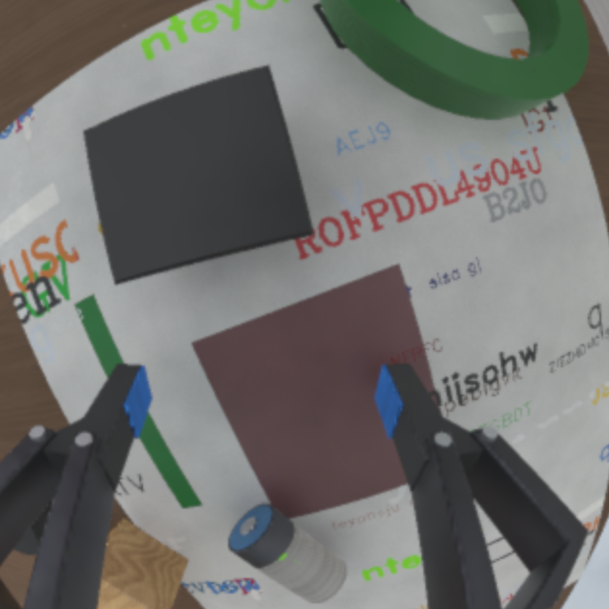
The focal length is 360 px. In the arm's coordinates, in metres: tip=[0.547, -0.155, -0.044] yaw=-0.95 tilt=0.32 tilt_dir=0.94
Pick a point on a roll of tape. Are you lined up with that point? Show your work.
Roll of tape: at (441, 58)
Where the gripper would land: (266, 371)
Offset right in the picture ≈ 0.053 m
Offset up in the picture ≈ 0.102 m
Picture right, in the arm's axes = (cos(yaw), sin(yaw)) = (cos(-0.95), sin(-0.95)) = (0.582, -0.813)
Picture up, in the arm's axes = (-sin(yaw), cos(yaw)) = (0.813, 0.582)
Move = offset right · picture right + offset up · picture up = 0.053 · (0.582, -0.813) + 0.102 · (0.813, 0.582) = (0.114, 0.016) m
Target = tip + move = (0.547, -0.155) + (0.114, 0.016) = (0.661, -0.139) m
Distance to move = √(0.114² + 0.016²) = 0.115 m
Lined up (within 0.02 m)? 0.115 ≥ 0.02, so no
